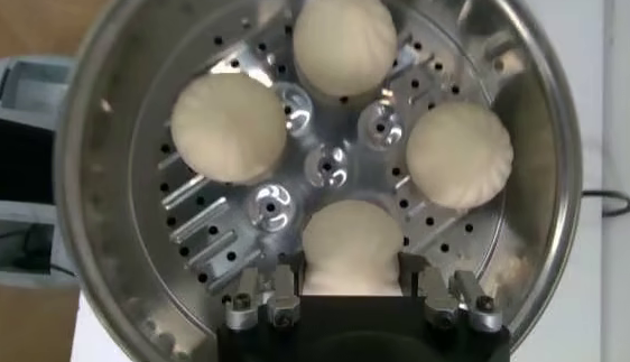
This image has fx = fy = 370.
What is the distance between the camera and point x=46, y=170?
~32.2 in.
Which one's nearer, point x=110, y=98 or point x=20, y=355?
Point x=110, y=98.
Depth of point x=507, y=34 from the viewer?
~8.9 in.
Point x=432, y=256 — depth?
~10.7 in.
How far does the camera sit from point x=626, y=290?
~16.5 in.
depth from camera for point x=620, y=223
~16.7 in.
